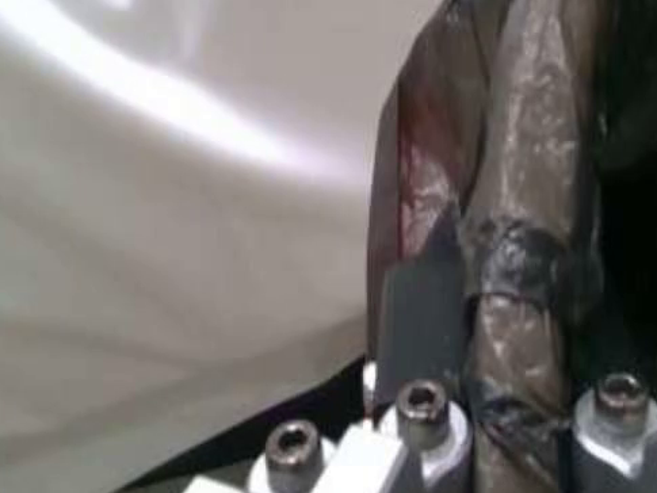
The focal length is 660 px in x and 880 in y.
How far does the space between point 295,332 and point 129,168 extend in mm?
86

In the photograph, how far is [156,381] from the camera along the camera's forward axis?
320mm

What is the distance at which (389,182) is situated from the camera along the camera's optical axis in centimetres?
15.3

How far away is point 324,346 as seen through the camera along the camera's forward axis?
0.30 metres

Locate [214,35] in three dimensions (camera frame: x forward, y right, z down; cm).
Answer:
(24.1, -3.9, -5.6)

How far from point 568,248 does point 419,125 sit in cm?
5.2

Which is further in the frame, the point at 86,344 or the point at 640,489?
the point at 86,344

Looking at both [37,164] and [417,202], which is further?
[37,164]

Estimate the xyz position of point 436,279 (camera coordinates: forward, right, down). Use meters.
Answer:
(0.120, 0.020, 0.004)

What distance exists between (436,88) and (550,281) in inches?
2.15

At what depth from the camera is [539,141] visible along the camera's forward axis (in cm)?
10.8

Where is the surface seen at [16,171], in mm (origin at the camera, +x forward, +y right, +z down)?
(259, -112, -21)

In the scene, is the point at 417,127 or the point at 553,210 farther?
the point at 417,127

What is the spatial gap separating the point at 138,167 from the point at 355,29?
89mm

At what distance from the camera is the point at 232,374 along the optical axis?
1.039 feet

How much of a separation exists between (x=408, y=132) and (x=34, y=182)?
0.549 ft

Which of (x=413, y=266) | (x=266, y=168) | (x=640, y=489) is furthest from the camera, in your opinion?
(x=266, y=168)

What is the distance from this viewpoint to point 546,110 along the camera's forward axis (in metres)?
0.11

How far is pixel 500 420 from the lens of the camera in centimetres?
10.0

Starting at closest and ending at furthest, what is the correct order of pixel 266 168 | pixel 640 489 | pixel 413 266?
pixel 640 489 < pixel 413 266 < pixel 266 168

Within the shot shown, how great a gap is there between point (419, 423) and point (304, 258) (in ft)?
0.57

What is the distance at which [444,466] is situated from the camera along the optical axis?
0.319 feet

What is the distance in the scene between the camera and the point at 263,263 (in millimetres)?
273
